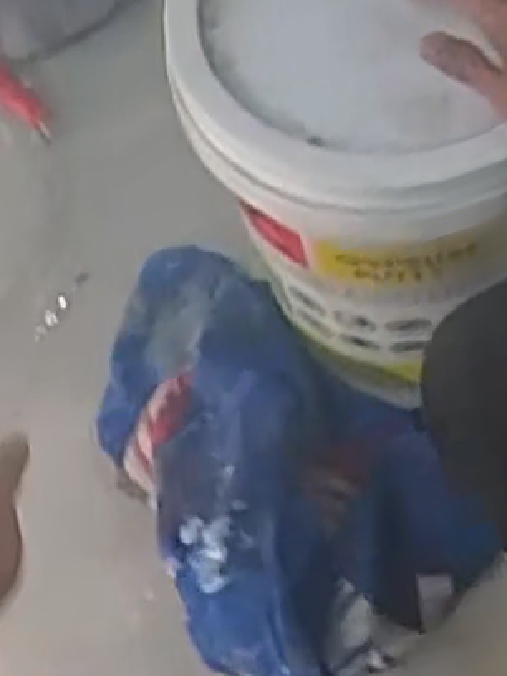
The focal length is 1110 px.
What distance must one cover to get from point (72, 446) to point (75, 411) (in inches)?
1.37

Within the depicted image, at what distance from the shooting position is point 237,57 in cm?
70.3

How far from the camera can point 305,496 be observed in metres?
0.863

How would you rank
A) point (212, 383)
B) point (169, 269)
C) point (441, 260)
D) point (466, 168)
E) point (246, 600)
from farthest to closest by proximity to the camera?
point (169, 269)
point (212, 383)
point (246, 600)
point (441, 260)
point (466, 168)

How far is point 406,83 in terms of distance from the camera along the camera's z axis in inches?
26.53

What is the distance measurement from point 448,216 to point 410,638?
0.373 metres

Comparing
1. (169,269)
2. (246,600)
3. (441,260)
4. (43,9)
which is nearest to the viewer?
(441,260)

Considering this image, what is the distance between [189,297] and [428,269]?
1.031 feet

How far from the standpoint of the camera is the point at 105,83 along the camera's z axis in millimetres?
1103

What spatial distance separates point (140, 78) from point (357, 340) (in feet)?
1.199

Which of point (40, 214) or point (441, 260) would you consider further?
point (40, 214)

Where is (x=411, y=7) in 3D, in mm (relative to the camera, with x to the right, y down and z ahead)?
(94, -195, 662)

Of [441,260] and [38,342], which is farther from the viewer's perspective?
[38,342]

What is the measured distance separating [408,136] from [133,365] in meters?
0.417

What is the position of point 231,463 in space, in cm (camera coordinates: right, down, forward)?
(-1.7, 9.9, 87.1)

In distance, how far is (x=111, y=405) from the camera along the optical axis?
3.247 feet

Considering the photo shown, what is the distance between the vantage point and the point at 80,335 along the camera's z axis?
3.560 ft

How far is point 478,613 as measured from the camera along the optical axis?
0.894 metres

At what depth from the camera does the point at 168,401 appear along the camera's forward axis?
0.917 meters

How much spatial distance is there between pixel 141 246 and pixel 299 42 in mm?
419

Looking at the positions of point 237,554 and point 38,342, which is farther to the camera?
point 38,342

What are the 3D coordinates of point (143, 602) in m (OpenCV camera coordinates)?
(-0.092, 0.220, 0.918)

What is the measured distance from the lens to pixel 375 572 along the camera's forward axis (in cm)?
86.8
